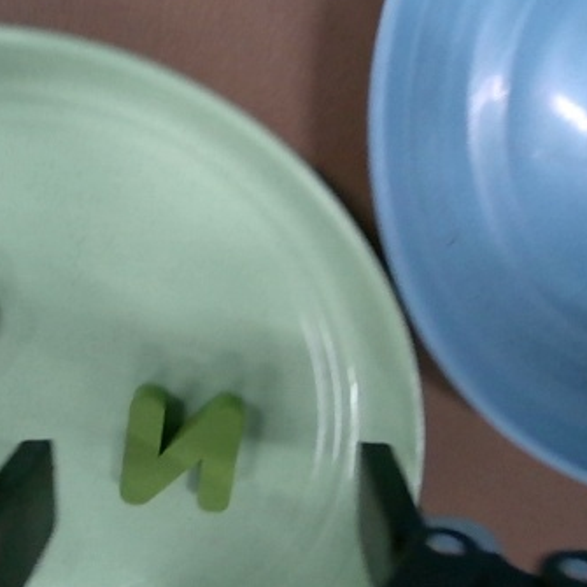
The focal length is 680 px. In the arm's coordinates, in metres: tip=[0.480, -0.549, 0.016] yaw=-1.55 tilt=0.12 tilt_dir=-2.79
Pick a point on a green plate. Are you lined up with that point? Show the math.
Green plate: pixel (260, 232)
Spot straight below the gripper: (205, 470)
Offset right in the picture ≈ 0.015 m
Offset up in the picture ≈ 0.061 m
Picture right, in the arm's axes = (cos(yaw), sin(yaw)) = (cos(-1.55), sin(-1.55)) = (0.021, -1.000)
Picture up, in the arm's axes = (-sin(yaw), cos(yaw)) = (1.000, 0.021)
Move = offset right × picture right + offset up × picture up = 0.015 × (0.021, -1.000) + 0.061 × (1.000, 0.021) = (0.061, -0.014) m
Target = tip + move = (0.480, -0.549) + (0.061, -0.014) = (0.541, -0.563) m
Distance to move = √(0.061² + (-0.014)²) = 0.063 m
Lined up (within 0.02 m)? 0.063 ≥ 0.02, so no
